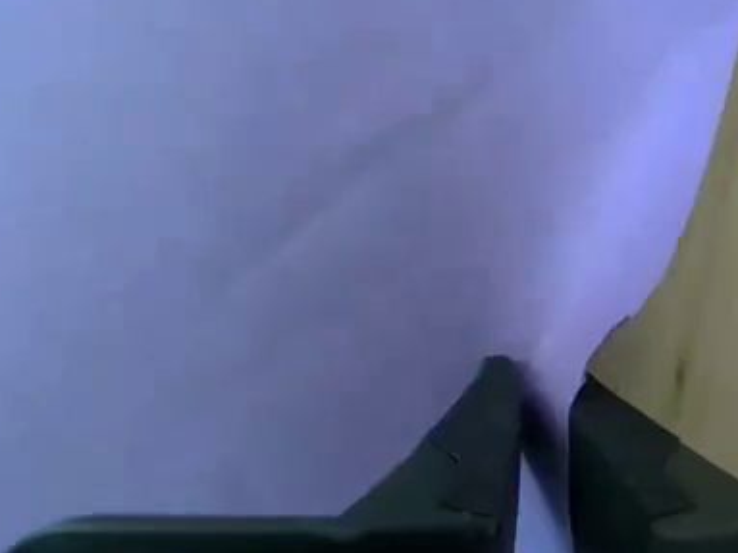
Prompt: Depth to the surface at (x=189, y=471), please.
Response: 10.9 centimetres

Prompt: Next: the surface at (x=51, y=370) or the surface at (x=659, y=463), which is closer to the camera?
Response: The surface at (x=659, y=463)

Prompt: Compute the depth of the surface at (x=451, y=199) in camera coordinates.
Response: 10.6 centimetres

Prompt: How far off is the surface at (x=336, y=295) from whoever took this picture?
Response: 10.7 centimetres

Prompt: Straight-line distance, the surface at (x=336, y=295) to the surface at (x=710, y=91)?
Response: 7.5 centimetres

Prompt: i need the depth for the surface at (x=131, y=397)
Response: 10.9 centimetres

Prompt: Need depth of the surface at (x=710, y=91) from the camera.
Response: 10.3 centimetres

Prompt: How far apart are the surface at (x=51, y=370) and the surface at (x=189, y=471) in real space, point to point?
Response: 2.8 centimetres

